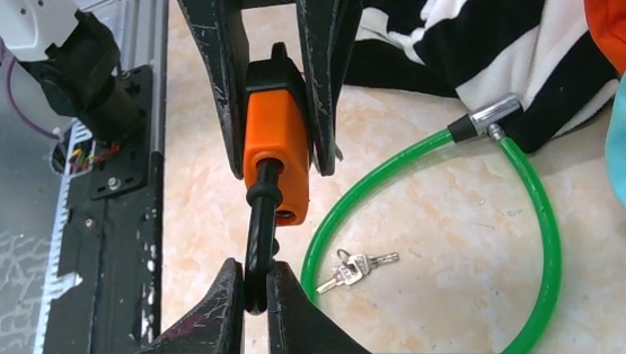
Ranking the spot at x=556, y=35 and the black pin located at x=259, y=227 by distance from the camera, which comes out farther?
spot at x=556, y=35

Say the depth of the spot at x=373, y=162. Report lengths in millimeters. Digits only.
456

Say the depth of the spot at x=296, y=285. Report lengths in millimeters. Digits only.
119

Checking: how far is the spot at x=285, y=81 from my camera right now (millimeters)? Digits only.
162

